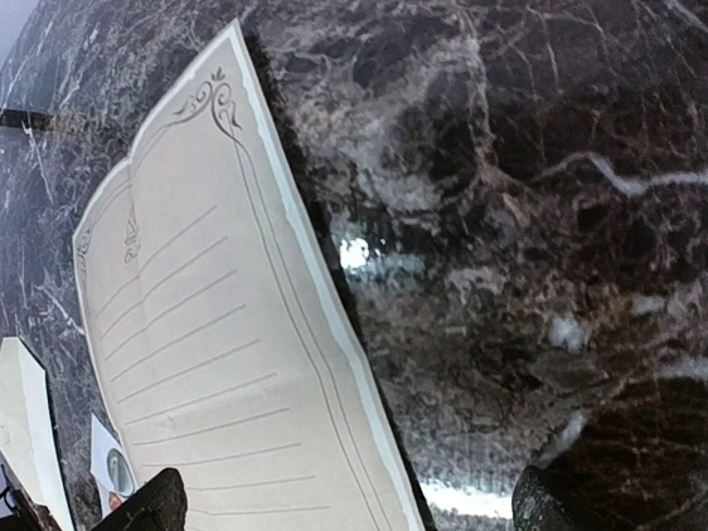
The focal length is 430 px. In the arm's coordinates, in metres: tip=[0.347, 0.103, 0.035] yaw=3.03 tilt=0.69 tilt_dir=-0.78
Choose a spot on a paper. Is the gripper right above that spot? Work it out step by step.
Paper: at (236, 379)
Where the gripper would land: (398, 456)
Gap right in the image ≈ -0.067 m
Gap up in the image ≈ 0.012 m
Image right, in the arm's axes = (cos(yaw), sin(yaw)) = (cos(3.03), sin(3.03)) = (-0.994, 0.111)
Image up, in the arm's axes = (-sin(yaw), cos(yaw)) = (-0.111, -0.994)
Move = gap right * image right + gap up * image up = -0.067 * (-0.994, 0.111) + 0.012 * (-0.111, -0.994) = (0.065, -0.019) m
Target = tip + move = (0.347, 0.103) + (0.065, -0.019) = (0.412, 0.084) m
Length of the move = sqrt(0.065^2 + (-0.019)^2) = 0.068 m
Lined up (within 0.02 m)? 0.068 >= 0.02, so no
